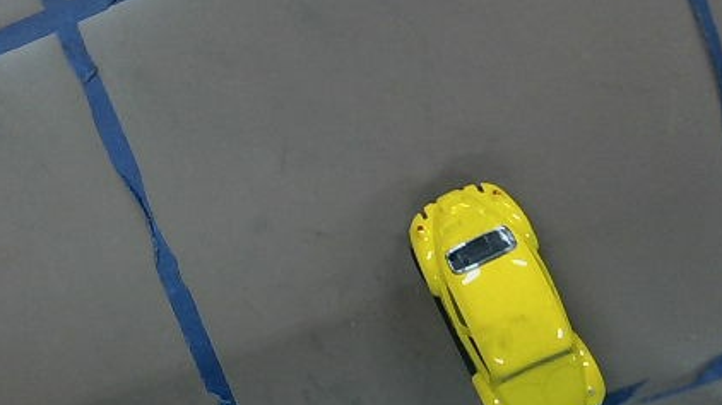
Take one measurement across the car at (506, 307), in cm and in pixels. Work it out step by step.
Real size: about 4.6 cm
Opposite edges: (451, 334), (553, 286)
Size in pixels = sqrt((553 - 451)^2 + (334 - 286)^2) = 113 px
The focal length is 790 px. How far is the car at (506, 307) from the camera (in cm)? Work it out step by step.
Depth = focal length * real size / size in pixels = 790 * 4.6 / 113 = 32.2 cm
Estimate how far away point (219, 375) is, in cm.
34.8
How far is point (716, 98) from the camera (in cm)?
31.8
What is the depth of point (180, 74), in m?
0.331
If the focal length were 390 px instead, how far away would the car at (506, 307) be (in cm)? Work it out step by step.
Depth = focal length * real size / size in pixels = 390 * 4.6 / 113 = 15.9 cm
